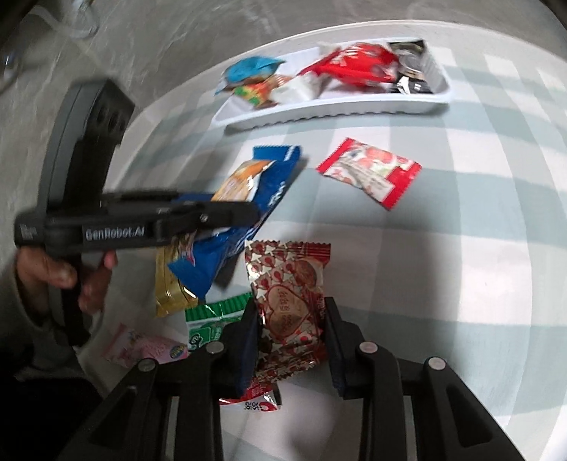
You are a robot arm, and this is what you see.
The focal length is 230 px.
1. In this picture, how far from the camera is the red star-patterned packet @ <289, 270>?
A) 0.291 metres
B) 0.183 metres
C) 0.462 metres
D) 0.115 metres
D
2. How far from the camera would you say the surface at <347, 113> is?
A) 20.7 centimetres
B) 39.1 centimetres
A
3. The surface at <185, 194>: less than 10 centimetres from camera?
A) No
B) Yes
A
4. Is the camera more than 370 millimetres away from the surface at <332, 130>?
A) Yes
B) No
B
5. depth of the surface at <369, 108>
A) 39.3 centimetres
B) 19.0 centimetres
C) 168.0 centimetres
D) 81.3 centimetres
B
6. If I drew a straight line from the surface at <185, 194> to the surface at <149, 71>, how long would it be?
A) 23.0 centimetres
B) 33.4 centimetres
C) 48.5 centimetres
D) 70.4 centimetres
C
